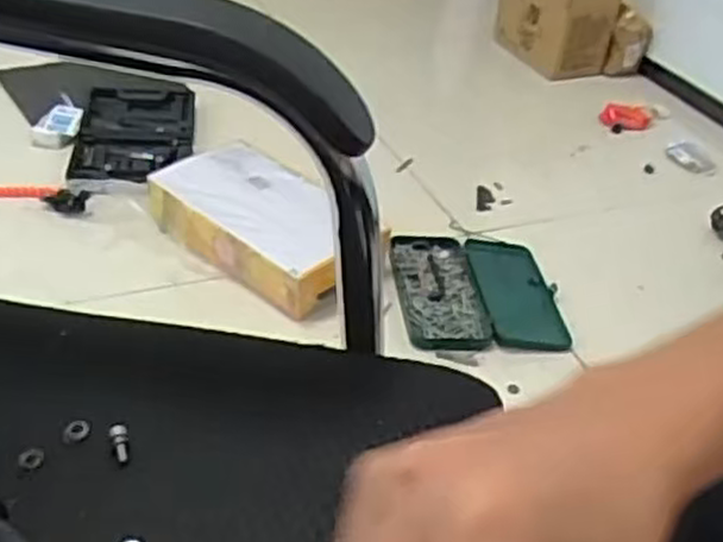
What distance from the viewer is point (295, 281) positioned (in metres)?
1.207

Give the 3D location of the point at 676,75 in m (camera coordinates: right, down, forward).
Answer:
(0.750, -0.471, 2.054)

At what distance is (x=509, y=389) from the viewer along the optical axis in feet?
3.879

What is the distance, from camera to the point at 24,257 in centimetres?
127.7

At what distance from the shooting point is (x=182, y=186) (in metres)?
1.337

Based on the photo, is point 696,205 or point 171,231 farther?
point 696,205

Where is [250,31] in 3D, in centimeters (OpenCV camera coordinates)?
(-5.6, -12.1, 42.4)

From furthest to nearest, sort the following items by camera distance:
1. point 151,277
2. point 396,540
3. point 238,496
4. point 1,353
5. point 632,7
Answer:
point 632,7 → point 151,277 → point 1,353 → point 238,496 → point 396,540

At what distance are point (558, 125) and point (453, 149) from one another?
12.99 inches

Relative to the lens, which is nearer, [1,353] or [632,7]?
[1,353]

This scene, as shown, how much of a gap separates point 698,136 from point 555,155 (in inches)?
12.46

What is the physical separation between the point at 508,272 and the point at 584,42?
89.6 centimetres

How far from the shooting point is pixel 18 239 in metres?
1.309

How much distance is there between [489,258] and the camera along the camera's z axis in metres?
1.420

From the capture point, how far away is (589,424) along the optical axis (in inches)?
9.98

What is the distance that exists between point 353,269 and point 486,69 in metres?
1.649

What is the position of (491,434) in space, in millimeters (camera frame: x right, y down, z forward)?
(36, 45, 241)

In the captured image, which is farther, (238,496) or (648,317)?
(648,317)

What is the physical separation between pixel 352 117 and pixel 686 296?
1077mm

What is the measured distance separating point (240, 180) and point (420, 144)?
15.87 inches

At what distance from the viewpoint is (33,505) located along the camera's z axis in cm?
42.0

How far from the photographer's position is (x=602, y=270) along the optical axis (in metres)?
1.445

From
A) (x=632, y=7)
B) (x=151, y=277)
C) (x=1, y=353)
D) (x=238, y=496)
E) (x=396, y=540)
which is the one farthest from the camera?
(x=632, y=7)
